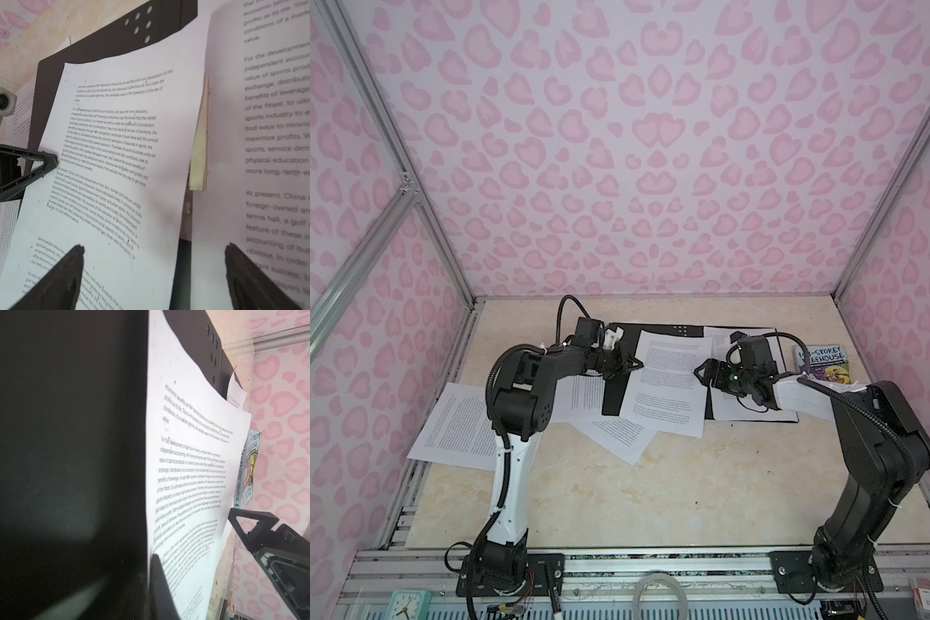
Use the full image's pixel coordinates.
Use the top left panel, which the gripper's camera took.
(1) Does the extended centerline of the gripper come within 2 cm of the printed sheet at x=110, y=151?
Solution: nope
